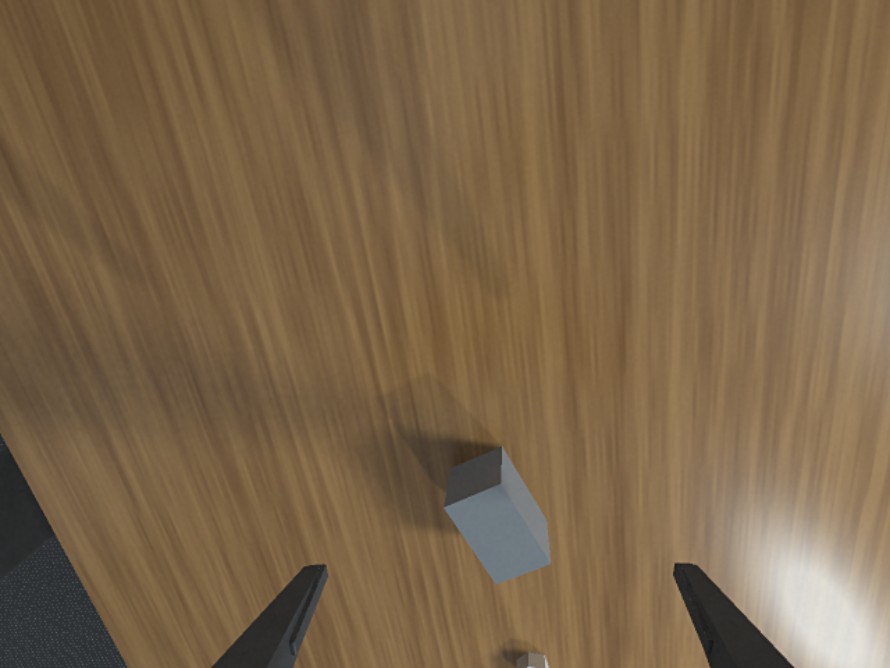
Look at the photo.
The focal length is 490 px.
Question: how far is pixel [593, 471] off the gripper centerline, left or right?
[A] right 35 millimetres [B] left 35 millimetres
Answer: [A] right 35 millimetres

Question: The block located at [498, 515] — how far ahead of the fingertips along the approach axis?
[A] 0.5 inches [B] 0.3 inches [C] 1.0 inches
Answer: [C] 1.0 inches

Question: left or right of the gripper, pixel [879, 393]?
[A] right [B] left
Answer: [A] right

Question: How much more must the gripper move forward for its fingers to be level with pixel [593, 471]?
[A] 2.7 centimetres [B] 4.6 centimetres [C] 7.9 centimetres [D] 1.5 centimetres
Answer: [B] 4.6 centimetres

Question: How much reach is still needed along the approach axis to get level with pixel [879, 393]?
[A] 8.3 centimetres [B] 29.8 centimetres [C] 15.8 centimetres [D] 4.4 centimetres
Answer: [D] 4.4 centimetres

